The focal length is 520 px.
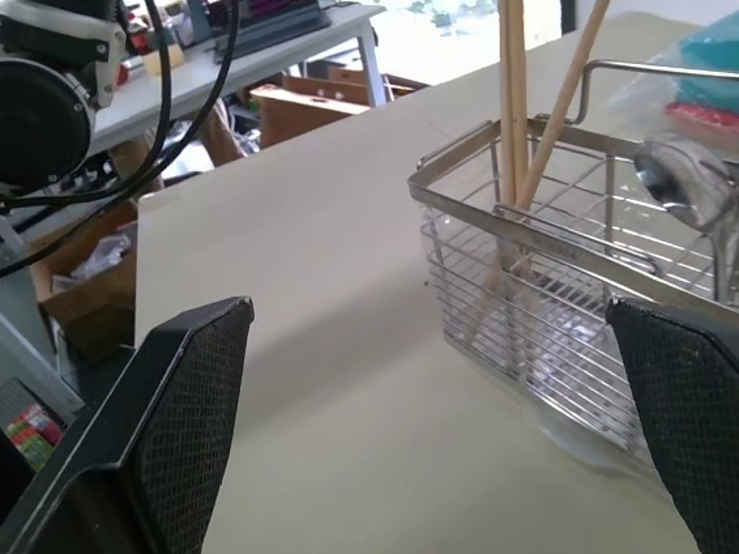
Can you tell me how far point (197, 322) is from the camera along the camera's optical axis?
0.259 feet

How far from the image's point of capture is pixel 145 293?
52.8 cm

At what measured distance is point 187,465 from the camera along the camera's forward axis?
2.65 inches

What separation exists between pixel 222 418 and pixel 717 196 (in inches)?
8.04

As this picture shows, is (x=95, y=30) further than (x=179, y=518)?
Yes

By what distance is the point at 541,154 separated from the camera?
277mm

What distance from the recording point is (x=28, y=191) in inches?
10.87

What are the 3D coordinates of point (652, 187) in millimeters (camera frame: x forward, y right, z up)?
(206, 111, 35)

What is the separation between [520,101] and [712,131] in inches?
11.40

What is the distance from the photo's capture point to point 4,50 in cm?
26.9

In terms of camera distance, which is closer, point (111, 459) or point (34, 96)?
point (111, 459)

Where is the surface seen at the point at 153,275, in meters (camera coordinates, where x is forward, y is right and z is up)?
(0.556, -0.237, 0.002)

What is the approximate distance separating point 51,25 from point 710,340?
0.322 meters

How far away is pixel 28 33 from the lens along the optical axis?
265mm

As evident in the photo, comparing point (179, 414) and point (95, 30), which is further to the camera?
point (95, 30)

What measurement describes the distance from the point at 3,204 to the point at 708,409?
0.333m

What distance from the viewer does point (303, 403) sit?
1.176 feet
